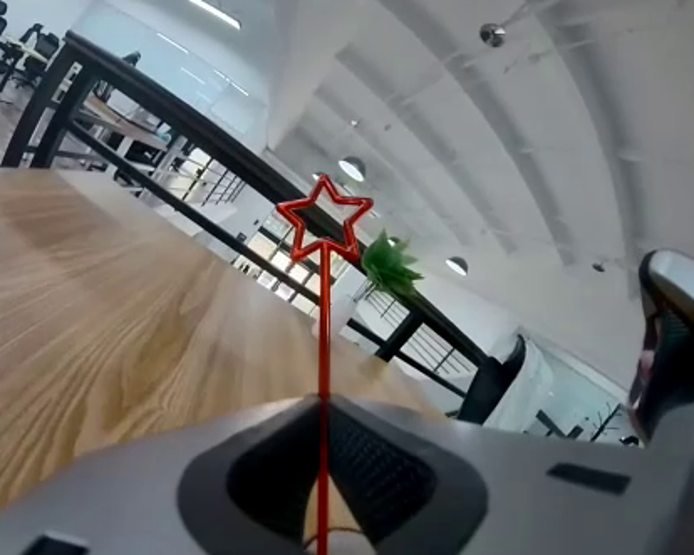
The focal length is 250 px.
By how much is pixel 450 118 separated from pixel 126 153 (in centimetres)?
392.8

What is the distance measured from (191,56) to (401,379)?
5588 millimetres

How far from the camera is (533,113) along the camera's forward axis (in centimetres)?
226.9

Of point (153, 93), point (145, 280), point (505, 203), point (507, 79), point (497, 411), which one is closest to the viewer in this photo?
point (145, 280)

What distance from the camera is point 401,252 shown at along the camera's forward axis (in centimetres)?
49.1

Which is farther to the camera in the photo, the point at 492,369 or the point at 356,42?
the point at 356,42

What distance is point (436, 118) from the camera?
3.378 meters

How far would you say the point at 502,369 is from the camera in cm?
88.7

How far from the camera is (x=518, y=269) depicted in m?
4.955

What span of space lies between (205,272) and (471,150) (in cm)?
424.5

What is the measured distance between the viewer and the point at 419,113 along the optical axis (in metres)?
3.494

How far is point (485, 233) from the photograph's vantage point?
5.240 m

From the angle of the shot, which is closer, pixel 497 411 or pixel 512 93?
pixel 497 411

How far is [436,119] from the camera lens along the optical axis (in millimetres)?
3405

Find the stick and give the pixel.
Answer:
(324,341)

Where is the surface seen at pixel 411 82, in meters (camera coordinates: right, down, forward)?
(0.980, -2.746, 3.028)

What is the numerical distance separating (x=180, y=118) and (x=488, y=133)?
148.28 inches

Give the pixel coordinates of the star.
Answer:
(326, 217)

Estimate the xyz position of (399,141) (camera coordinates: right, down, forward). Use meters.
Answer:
(1.006, -2.473, 4.270)
